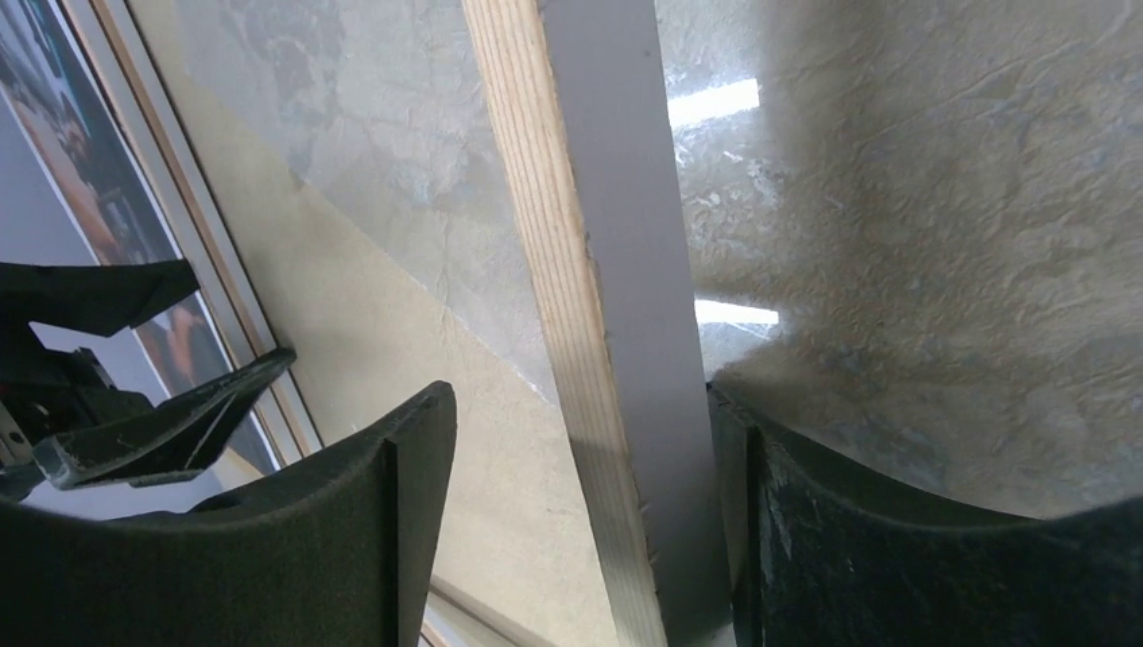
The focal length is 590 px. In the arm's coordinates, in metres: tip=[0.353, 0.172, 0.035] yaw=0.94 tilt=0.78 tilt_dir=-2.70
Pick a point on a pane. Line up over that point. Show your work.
Pane: at (906, 134)
Going straight down, the gripper lands at: (629, 355)
Error right in the picture: about 0.054 m
Error up in the picture: about 0.069 m
Picture right, in the arm's axes = (cos(yaw), sin(yaw)) = (cos(0.94), sin(0.94)) = (0.590, 0.808)
Picture up, in the arm's axes = (-sin(yaw), cos(yaw)) = (-0.808, 0.590)
Move = error right * picture right + error up * picture up = 0.054 * (0.590, 0.808) + 0.069 * (-0.808, 0.590) = (-0.024, 0.084) m
New position = tip + move = (0.353, 0.172) + (-0.024, 0.084) = (0.329, 0.256) m
Length of the move = sqrt((-0.024)^2 + 0.084^2) = 0.087 m
Lined up to begin with (within 0.02 m)? 0.087 >= 0.02, so no
